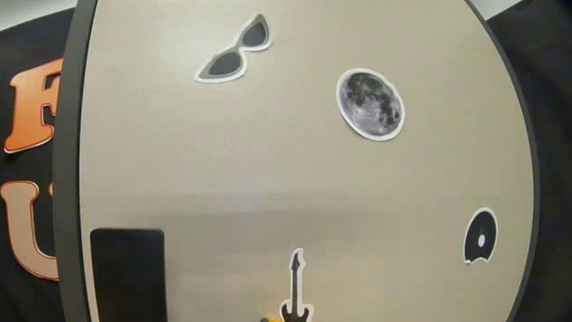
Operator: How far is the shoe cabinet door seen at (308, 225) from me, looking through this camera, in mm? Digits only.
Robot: 141
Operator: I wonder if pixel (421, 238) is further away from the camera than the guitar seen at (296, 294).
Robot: Yes
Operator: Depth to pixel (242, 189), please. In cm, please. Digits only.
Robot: 13.6
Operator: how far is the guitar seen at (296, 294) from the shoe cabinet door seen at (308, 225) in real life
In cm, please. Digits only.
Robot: 3.9
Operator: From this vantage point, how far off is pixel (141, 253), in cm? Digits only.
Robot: 9.1
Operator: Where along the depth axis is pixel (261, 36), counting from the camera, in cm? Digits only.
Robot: 15.7
